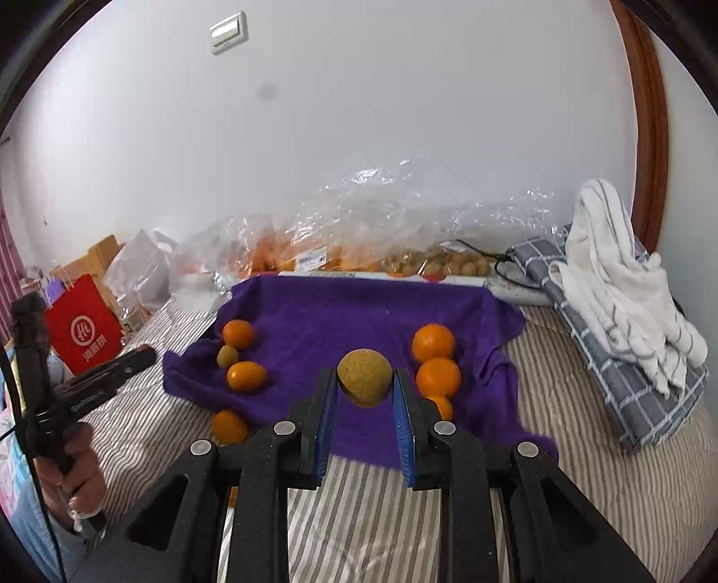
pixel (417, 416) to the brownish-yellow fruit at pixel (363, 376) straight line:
3.1 centimetres.
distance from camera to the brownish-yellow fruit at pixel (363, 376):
10.9 centimetres.
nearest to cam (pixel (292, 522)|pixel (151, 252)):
Pixel (292, 522).
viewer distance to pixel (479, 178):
39.5 centimetres.
